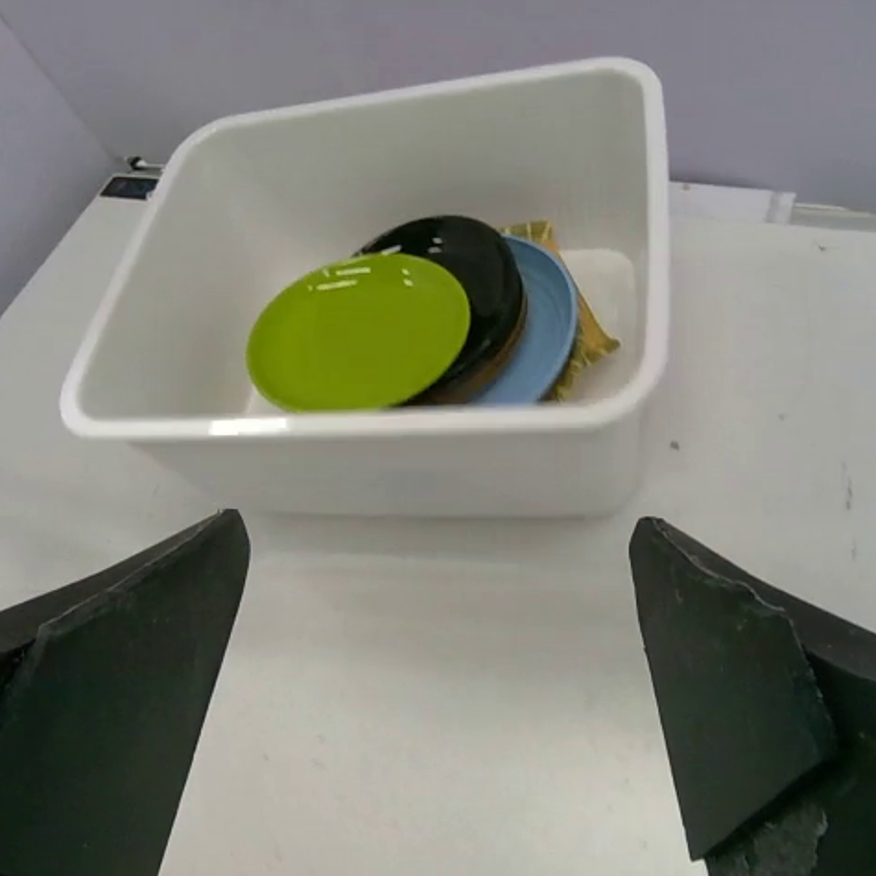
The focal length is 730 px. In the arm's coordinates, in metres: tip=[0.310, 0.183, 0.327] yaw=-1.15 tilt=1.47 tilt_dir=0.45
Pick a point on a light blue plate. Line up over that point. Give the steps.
Light blue plate: pixel (550, 323)
Where the gripper would land: (595, 777)
Gap right in the picture ≈ 0.003 m
Gap up in the picture ≈ 0.252 m
Picture right, in the arm's axes = (cos(yaw), sin(yaw)) = (cos(-1.15), sin(-1.15)) = (0.408, -0.913)
Picture up, in the arm's axes = (-sin(yaw), cos(yaw)) = (0.913, 0.408)
Move = gap right × picture right + gap up × picture up = 0.003 × (0.408, -0.913) + 0.252 × (0.913, 0.408) = (0.231, 0.100) m
New position = tip + move = (0.310, 0.183) + (0.231, 0.100) = (0.541, 0.283) m
Length of the move = √(0.231² + 0.100²) = 0.252 m
Lined up to begin with (within 0.02 m)? 0.252 ≥ 0.02, so no
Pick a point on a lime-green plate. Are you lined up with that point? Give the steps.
Lime-green plate: pixel (362, 332)
Where the gripper would land: (595, 777)
Gap right in the picture ≈ -0.121 m
Gap up in the picture ≈ 0.261 m
Picture right, in the arm's axes = (cos(yaw), sin(yaw)) = (cos(-1.15), sin(-1.15)) = (0.408, -0.913)
Picture up, in the arm's axes = (-sin(yaw), cos(yaw)) = (0.913, 0.408)
Move = gap right × picture right + gap up × picture up = -0.121 × (0.408, -0.913) + 0.261 × (0.913, 0.408) = (0.189, 0.217) m
New position = tip + move = (0.310, 0.183) + (0.189, 0.217) = (0.499, 0.400) m
Length of the move = √(0.189² + 0.217²) = 0.288 m
Lined up (within 0.02 m)? 0.288 ≥ 0.02, so no
